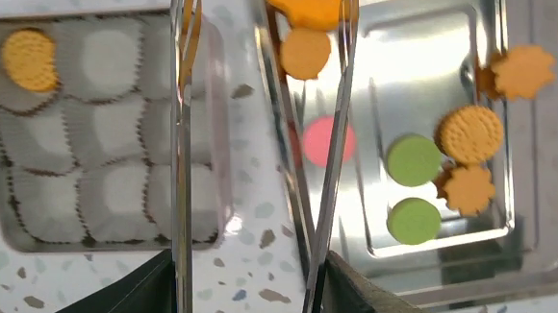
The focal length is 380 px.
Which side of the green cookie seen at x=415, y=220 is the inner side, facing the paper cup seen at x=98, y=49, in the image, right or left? left
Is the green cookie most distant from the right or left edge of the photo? left
